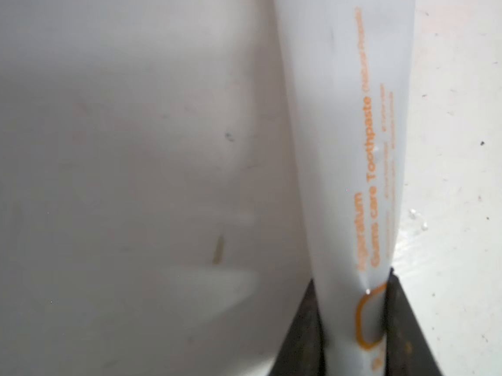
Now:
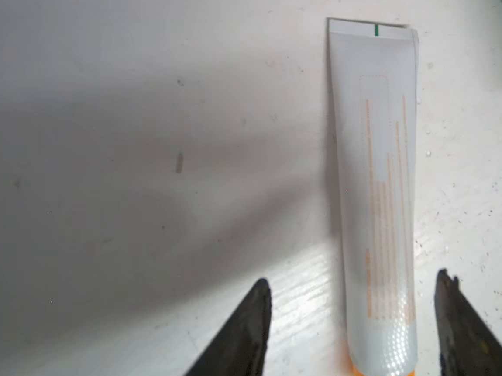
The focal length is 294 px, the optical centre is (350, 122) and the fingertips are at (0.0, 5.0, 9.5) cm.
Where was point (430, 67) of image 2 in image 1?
out of view
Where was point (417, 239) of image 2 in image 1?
[483, 334]
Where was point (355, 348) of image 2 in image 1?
out of view
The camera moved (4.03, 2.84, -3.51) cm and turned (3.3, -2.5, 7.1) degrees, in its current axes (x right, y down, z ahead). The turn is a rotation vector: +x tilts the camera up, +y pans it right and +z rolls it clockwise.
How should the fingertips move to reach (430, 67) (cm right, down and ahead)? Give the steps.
In image 1: out of view, so can't triangulate
Depth by eye ≈ 16.8 cm
Right of the camera = (x − centre x) × depth ÷ focal length = (430 − 350) × 16.8 ÷ 294 = 4.6 cm
Down from the camera = (y − centre y) × depth ÷ focal length = (67 − 122) × 16.8 ÷ 294 = -3.1 cm
From the fingertips = (right, down, depth) − fingertips = (4.6, -3.1, 16.8) − (0.0, 5.0, 9.5) = (4.6, -8.1, 7.3) cm
Between the fingers? no
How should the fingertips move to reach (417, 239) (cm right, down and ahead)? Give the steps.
In image 1: (483, 334)
Lens distortion: small
With the camera's turn undone = (483, 334) rotated by (-3.3, 2.5, -7.1) degrees = (533, 346)
Shift in x = 533 − 417 = 116 px
Pixels from centre = 533 − 350 = 183 px
Depth = (focal length × move right − pixels from centre × move ahead) ÷ shift = (294 × 4.03 − 183 × (-3.51)) ÷ 116 = (1184.82 − (-642.33)) ÷ 116 = 1827.15 ÷ 116 = 15.8 cm
Right of the camera ≈ 3.6 cm
Down from the camera ≈ 5.9 cm
From the fingertips = (right, down, depth) − fingertips = (3.6, 5.9, 15.8) − (0.0, 5.0, 9.5) = (3.6, 0.9, 6.3) cm
Between the fingers? no
